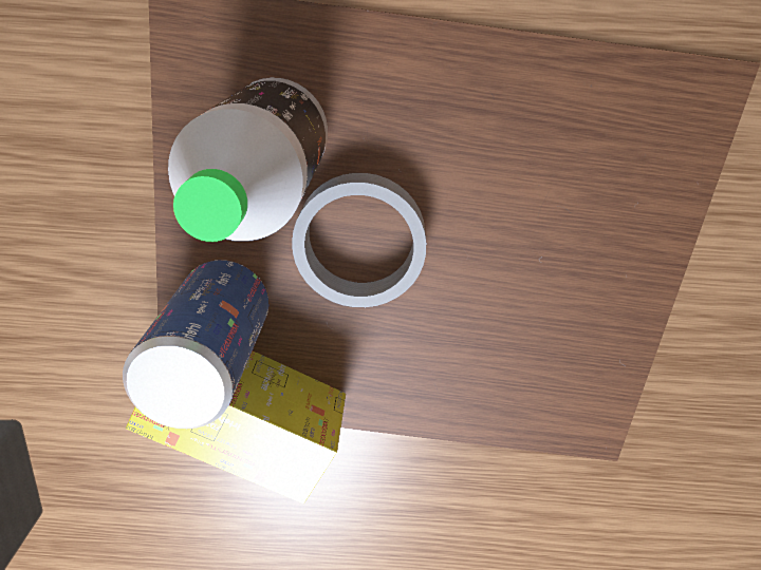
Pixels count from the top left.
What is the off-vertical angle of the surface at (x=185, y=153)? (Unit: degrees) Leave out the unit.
33
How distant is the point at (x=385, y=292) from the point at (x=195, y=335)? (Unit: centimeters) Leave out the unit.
14.1
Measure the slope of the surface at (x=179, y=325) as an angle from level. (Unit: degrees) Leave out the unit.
90
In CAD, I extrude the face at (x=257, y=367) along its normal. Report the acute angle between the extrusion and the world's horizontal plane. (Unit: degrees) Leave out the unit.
0
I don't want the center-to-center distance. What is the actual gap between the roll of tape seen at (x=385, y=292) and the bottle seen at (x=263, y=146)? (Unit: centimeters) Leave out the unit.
1.3
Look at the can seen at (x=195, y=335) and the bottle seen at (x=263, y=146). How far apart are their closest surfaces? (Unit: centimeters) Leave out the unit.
6.8
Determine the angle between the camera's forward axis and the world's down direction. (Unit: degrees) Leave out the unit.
25
